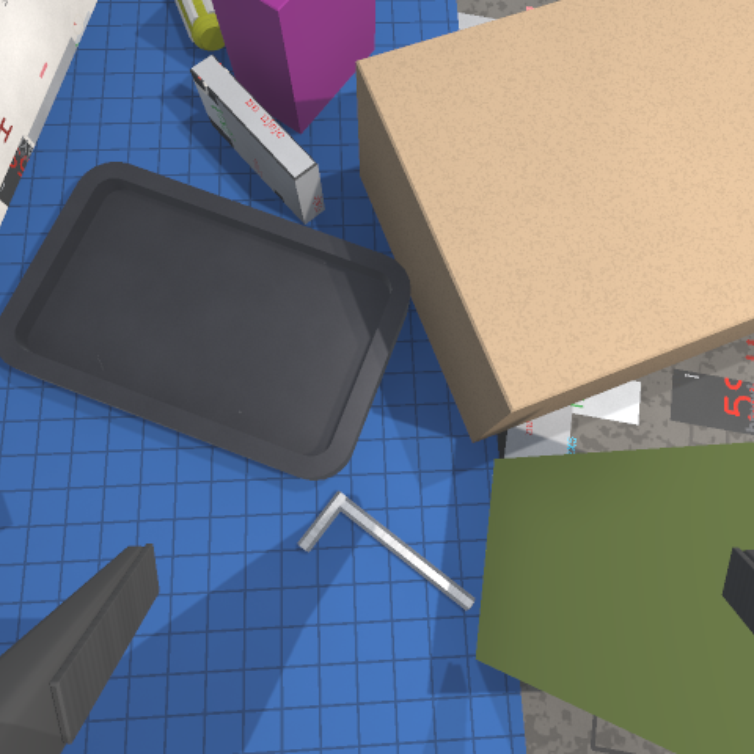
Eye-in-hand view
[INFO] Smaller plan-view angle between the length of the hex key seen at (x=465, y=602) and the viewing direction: 54 deg
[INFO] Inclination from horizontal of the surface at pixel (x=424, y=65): 0 deg
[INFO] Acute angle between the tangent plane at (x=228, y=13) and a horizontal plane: 90 deg
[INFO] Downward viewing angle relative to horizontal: 76 deg
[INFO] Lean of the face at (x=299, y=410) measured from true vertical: 90 deg
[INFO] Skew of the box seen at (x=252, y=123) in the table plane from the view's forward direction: 43 deg
